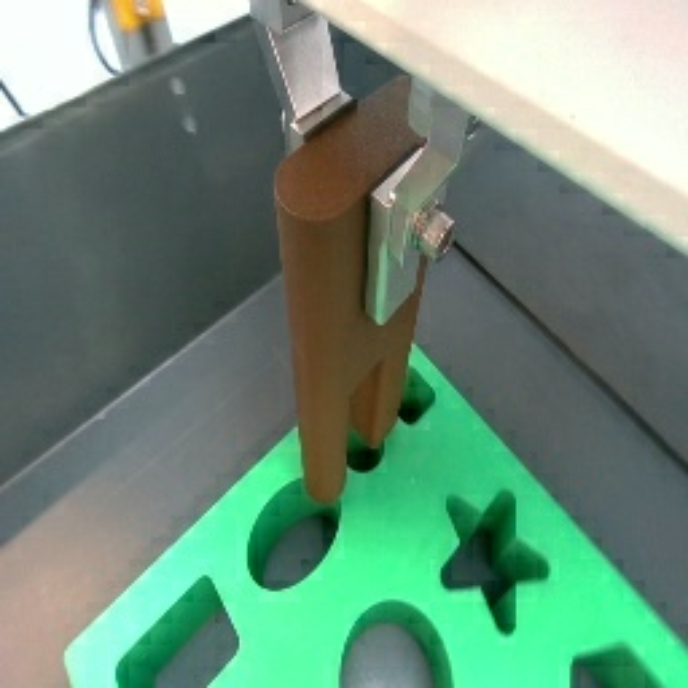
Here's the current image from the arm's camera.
Determine whether the spot at pixel (x=485, y=237) or the spot at pixel (x=646, y=460) is closer to the camera.
[1] the spot at pixel (x=646, y=460) [2] the spot at pixel (x=485, y=237)
Answer: 1
What's the camera's distance to the spot at pixel (x=302, y=544)?
[1] 441 mm [2] 266 mm
Answer: 2
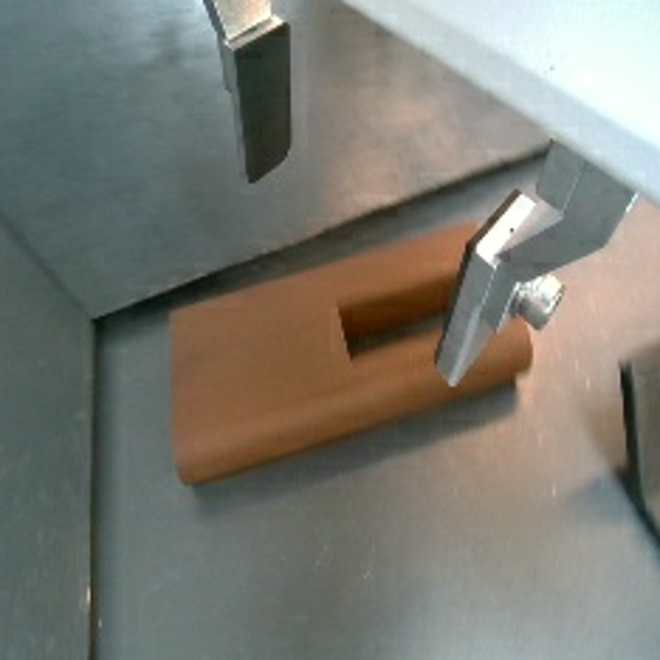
Determine whether the spot at pixel (x=272, y=179) or the spot at pixel (x=441, y=359) is closer to the camera.
[1] the spot at pixel (x=441, y=359) [2] the spot at pixel (x=272, y=179)
Answer: 1
What's the camera's distance to the spot at pixel (x=179, y=382)?
[1] 185 mm [2] 127 mm
Answer: 1
